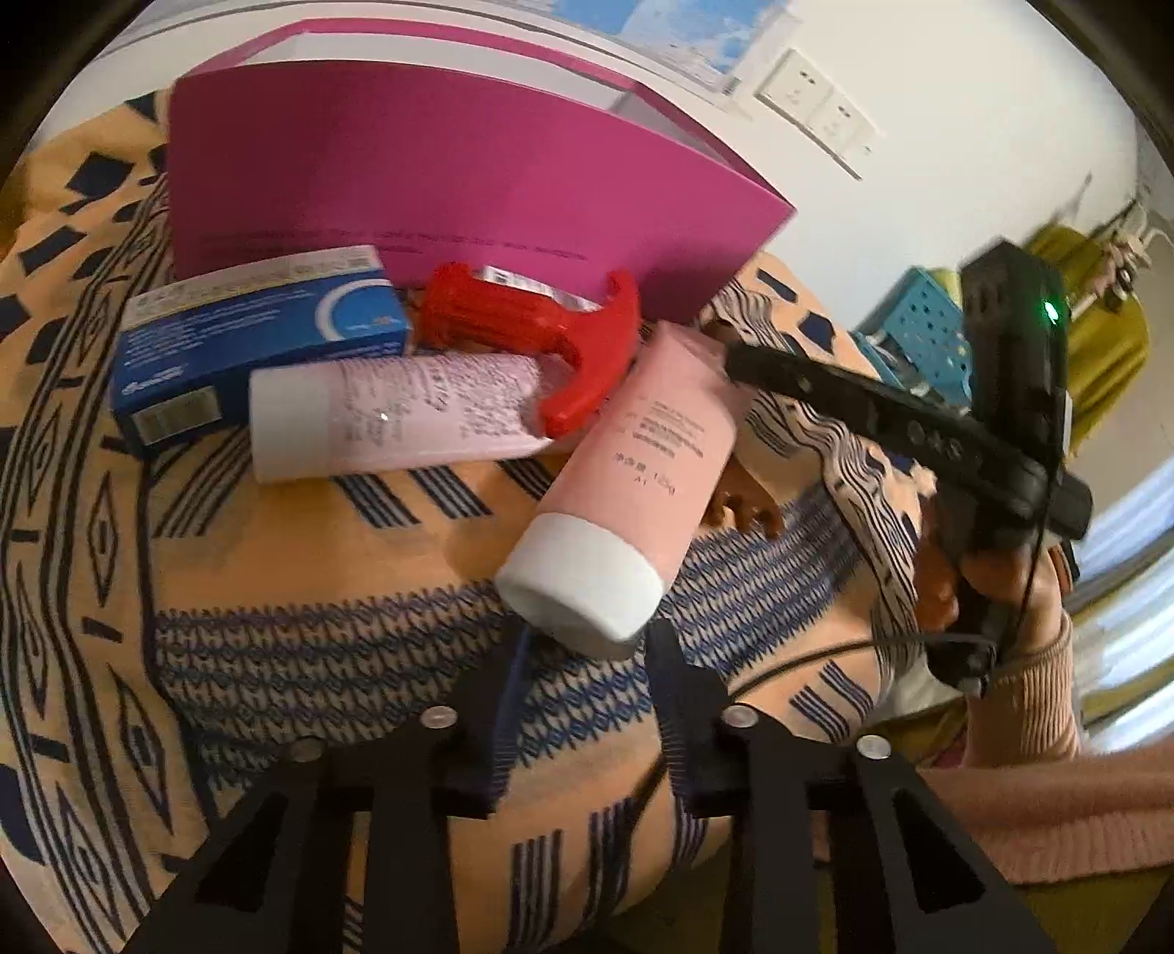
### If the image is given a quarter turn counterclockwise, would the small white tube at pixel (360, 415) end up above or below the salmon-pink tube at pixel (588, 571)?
below

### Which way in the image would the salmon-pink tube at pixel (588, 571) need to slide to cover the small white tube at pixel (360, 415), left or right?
left

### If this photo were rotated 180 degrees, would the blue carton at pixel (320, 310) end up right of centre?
yes

